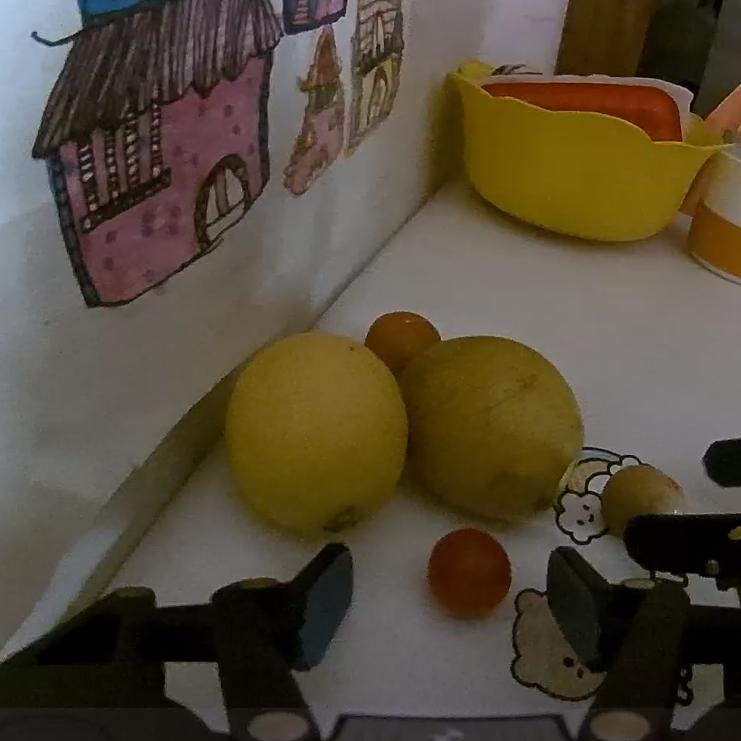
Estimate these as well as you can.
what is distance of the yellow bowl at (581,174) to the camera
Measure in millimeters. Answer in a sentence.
The estimated depth of the yellow bowl at (581,174) from the camera is 341 mm.
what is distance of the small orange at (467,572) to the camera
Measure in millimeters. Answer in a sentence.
The estimated depth of the small orange at (467,572) from the camera is 159 mm.
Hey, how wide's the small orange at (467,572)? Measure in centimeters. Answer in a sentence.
The small orange at (467,572) has a width of 2.5 cm.
